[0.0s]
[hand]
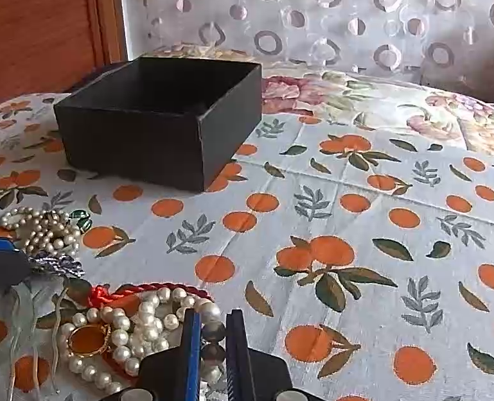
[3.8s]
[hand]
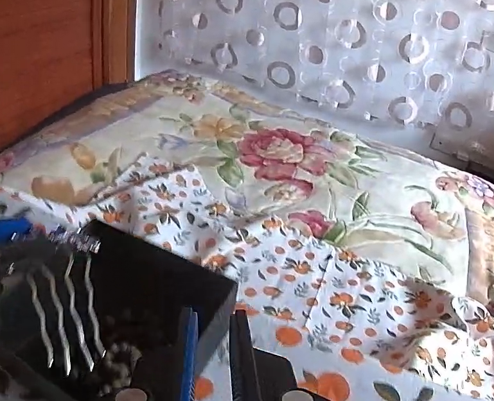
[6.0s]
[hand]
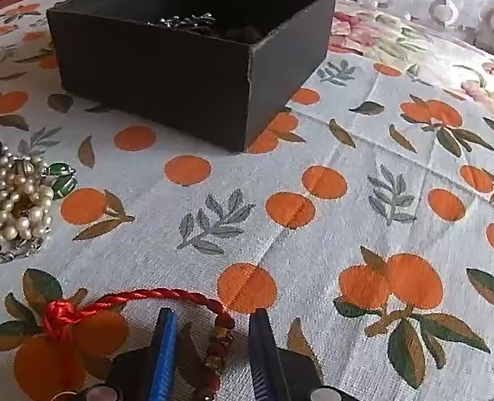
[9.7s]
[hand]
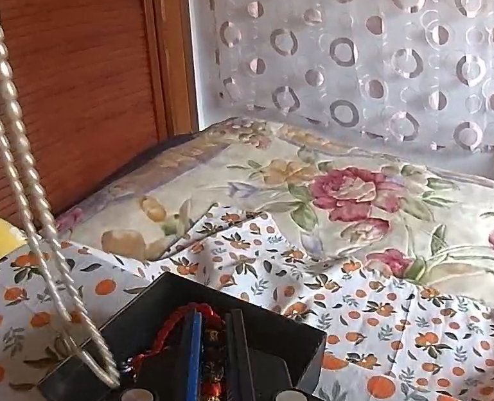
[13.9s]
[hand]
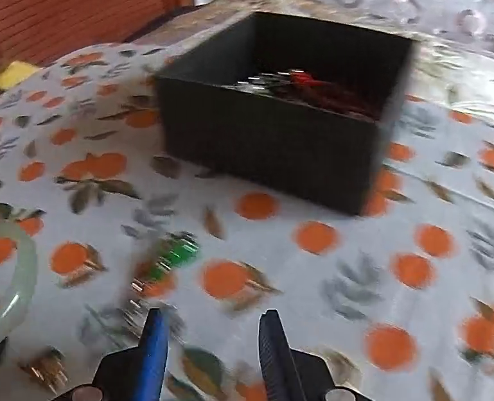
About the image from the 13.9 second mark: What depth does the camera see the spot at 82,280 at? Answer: ~176 mm
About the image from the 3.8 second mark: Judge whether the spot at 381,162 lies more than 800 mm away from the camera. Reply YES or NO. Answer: YES
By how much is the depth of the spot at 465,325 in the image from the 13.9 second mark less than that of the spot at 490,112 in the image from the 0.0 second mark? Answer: 979 mm
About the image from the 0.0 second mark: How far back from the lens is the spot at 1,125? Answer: ~400 mm
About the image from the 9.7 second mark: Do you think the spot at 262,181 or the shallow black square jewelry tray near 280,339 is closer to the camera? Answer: the shallow black square jewelry tray near 280,339
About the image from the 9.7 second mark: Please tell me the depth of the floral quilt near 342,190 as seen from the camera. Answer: ~1073 mm
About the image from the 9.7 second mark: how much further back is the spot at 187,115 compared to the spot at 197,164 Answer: ~1164 mm
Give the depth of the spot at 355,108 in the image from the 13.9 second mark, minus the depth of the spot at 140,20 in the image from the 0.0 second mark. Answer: -1966 mm
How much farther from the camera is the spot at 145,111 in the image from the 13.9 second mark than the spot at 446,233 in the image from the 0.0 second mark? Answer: 54 mm
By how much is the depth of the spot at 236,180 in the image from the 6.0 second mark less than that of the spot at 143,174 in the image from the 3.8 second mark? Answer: 740 mm
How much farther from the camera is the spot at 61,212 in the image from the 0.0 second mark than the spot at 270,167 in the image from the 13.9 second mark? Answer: 43 mm
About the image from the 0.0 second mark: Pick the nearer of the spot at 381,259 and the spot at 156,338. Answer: the spot at 156,338
